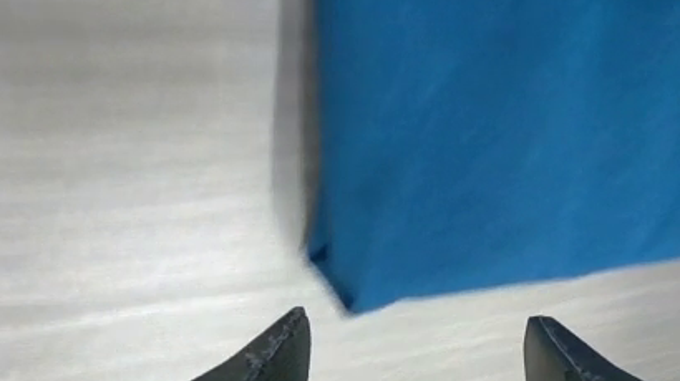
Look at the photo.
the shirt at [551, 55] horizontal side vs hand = Right.
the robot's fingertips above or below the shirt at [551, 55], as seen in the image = Below.
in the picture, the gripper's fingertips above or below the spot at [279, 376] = Above.
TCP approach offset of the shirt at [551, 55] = 11.1 centimetres.
